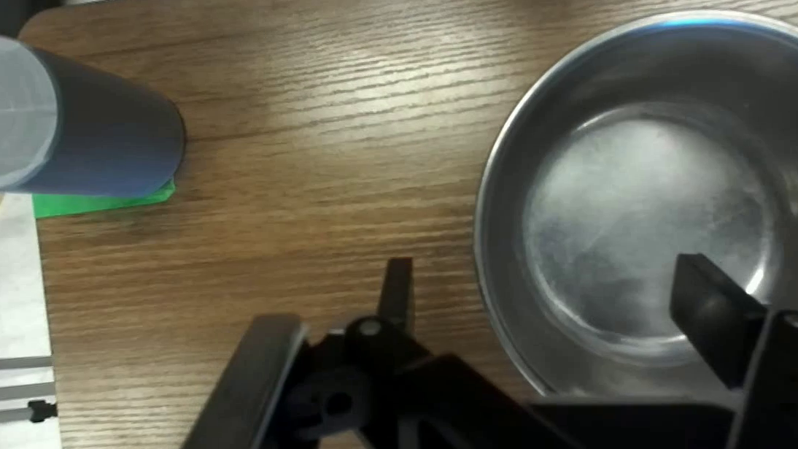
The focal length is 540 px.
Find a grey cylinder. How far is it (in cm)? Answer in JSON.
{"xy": [95, 126], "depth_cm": 16.3}
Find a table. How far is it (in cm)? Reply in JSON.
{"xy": [313, 69], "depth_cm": 20.6}
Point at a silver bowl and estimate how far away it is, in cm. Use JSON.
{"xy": [651, 214], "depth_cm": 19.2}
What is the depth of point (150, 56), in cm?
21.1
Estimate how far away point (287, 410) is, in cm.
9.6
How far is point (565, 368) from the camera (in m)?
0.170
